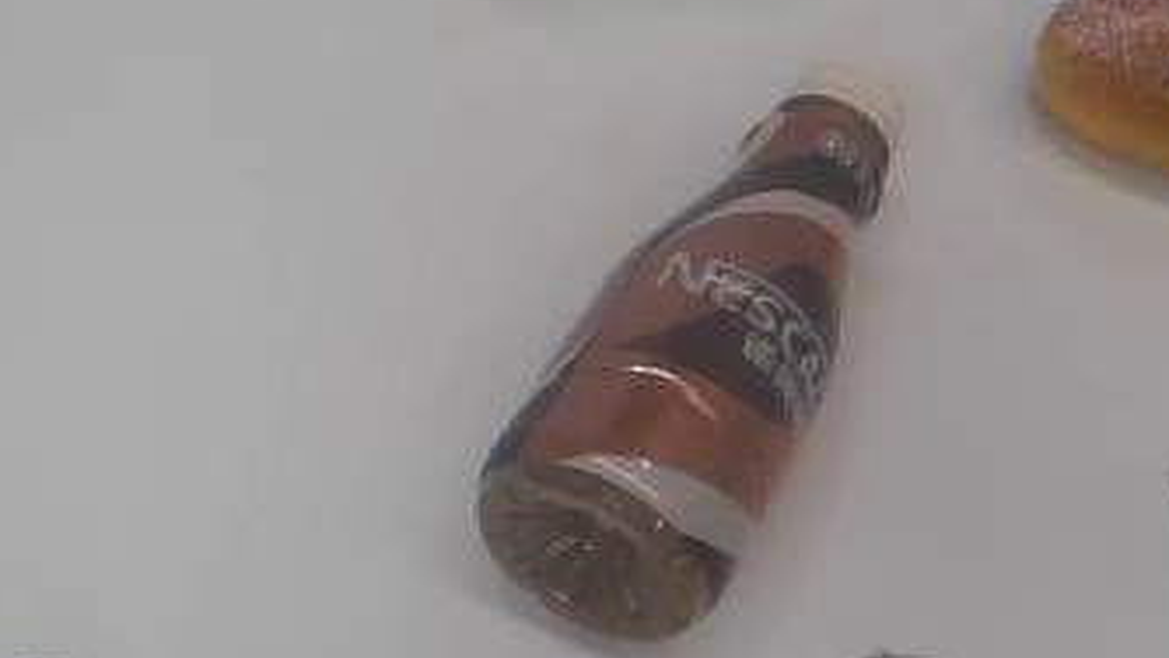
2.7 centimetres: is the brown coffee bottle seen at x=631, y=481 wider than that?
yep

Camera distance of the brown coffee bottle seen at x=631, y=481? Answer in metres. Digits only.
0.347

